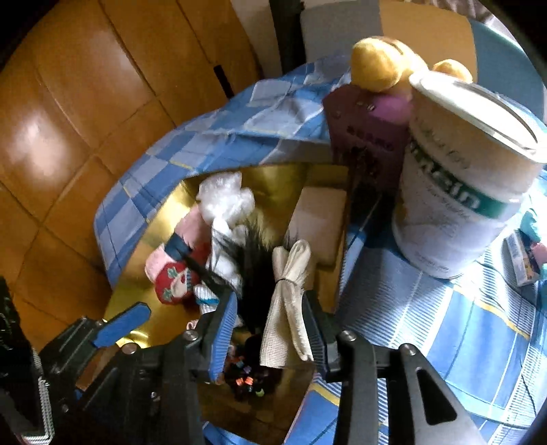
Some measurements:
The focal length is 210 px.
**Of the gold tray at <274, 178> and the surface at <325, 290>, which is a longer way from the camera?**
The gold tray at <274, 178> is further away.

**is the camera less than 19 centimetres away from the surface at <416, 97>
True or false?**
true

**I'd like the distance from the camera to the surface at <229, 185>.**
I'd say 22.0 centimetres.

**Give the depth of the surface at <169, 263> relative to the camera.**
Around 24.1 centimetres.

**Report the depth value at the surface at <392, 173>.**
18.7 centimetres, roughly.

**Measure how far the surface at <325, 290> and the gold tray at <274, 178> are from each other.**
Around 15.6 centimetres.

